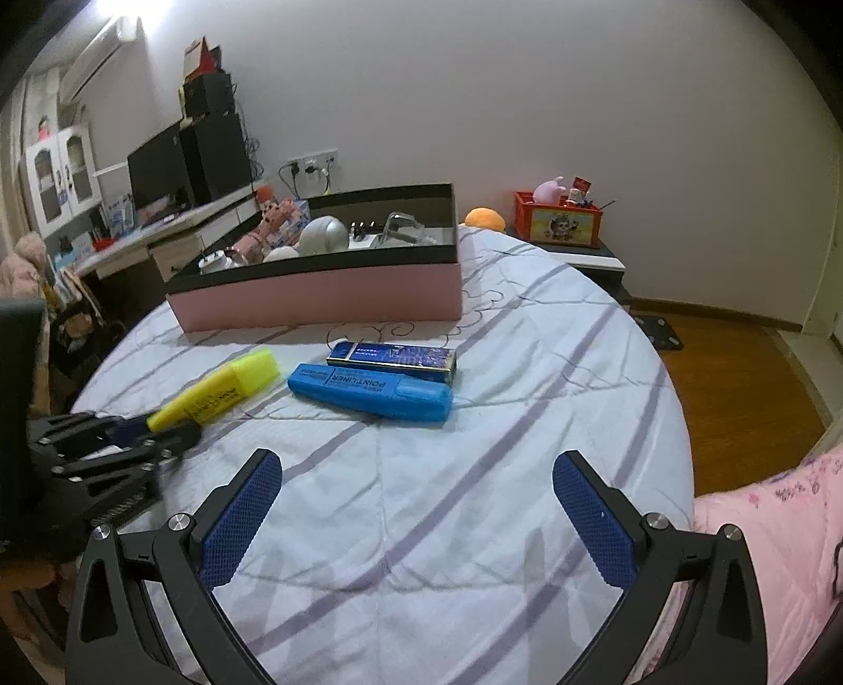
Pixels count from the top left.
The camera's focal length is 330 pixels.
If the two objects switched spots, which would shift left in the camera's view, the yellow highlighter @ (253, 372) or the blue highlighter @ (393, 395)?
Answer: the blue highlighter
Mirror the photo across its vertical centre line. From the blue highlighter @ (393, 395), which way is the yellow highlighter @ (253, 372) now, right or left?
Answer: right
